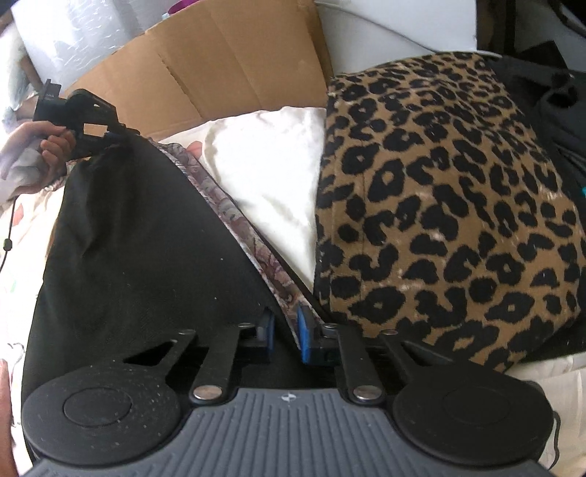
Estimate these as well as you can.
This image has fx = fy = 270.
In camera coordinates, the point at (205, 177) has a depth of 29 cm.
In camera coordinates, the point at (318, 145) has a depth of 27 cm.
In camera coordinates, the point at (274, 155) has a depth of 28 cm.
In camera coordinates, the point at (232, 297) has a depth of 17 cm.
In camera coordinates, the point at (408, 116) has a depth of 16 cm.
